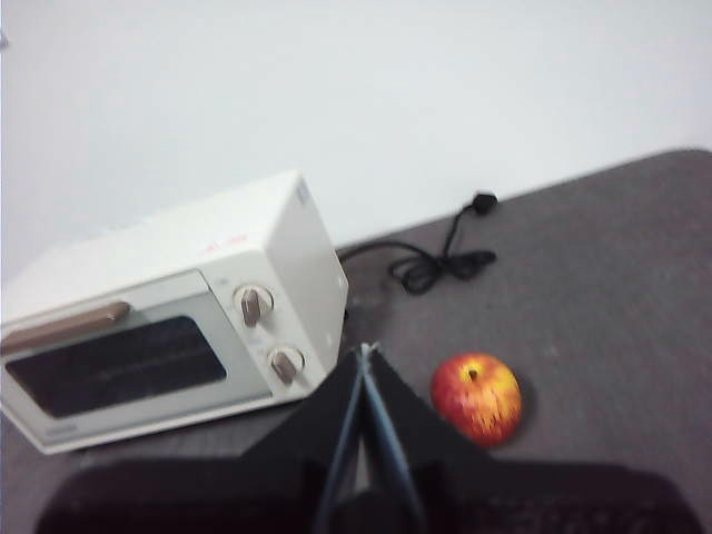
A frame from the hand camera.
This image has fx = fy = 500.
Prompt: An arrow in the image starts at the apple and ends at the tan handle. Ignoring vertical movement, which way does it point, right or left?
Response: left

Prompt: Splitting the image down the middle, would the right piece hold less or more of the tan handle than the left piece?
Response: less

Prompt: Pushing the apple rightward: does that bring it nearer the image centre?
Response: no

